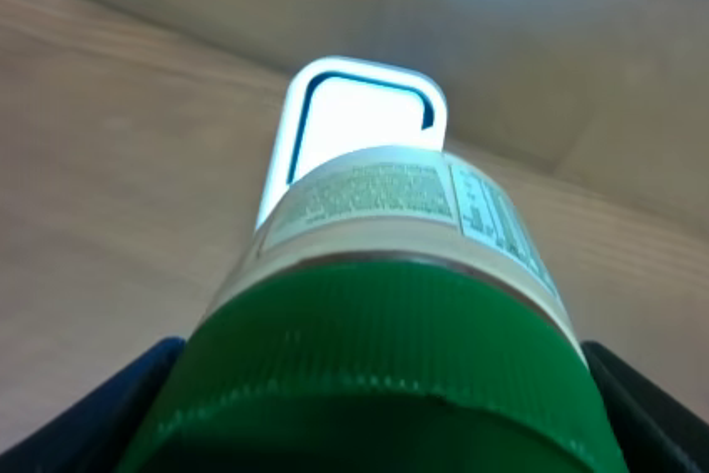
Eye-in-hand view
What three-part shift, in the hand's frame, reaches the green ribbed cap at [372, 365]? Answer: 0.1 centimeters to the left, 2.6 centimeters up, 2.6 centimeters back
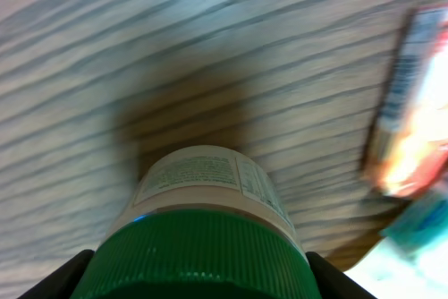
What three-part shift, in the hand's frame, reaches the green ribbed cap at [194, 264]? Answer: 0.1 centimeters to the left, 2.7 centimeters up, 2.7 centimeters back
